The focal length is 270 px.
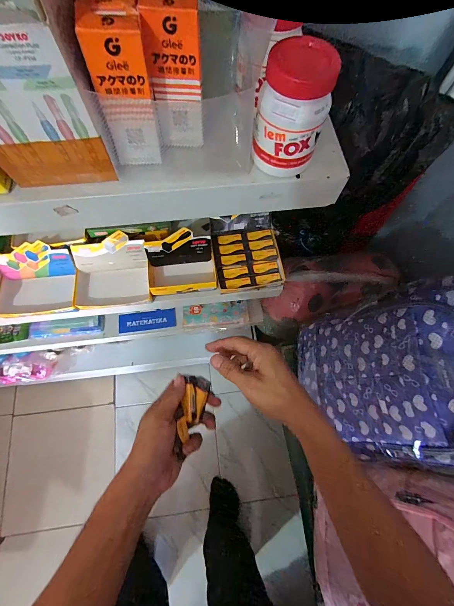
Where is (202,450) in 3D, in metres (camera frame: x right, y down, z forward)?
(-0.102, 0.605, 1.125)

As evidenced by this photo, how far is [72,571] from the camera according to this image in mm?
273

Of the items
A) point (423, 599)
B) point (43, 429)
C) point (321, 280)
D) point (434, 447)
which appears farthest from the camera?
point (43, 429)

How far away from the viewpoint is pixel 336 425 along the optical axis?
0.545 metres

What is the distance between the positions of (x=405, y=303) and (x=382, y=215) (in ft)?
0.897

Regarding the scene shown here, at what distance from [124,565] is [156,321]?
1.796ft

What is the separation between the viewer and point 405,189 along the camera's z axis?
23.10 inches

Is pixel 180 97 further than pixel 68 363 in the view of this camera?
No

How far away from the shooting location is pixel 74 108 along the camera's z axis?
0.638ft

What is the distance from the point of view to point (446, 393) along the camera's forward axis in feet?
1.251

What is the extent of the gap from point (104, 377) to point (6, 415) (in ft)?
1.231

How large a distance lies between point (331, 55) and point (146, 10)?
0.130m

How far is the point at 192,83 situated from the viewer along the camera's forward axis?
220 millimetres

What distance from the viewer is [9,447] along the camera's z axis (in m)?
1.078

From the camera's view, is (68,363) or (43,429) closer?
(68,363)

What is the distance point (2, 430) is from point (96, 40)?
139.5 cm

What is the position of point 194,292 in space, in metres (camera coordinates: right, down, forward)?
(-0.062, -0.021, 0.530)

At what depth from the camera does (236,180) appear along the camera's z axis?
269mm

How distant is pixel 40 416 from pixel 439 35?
164.5 cm

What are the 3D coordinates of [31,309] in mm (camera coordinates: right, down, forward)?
(-387, 13, 543)

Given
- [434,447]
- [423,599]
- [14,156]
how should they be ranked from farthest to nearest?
[434,447] > [423,599] > [14,156]

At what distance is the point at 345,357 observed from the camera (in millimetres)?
528

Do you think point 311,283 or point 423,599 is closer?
point 423,599
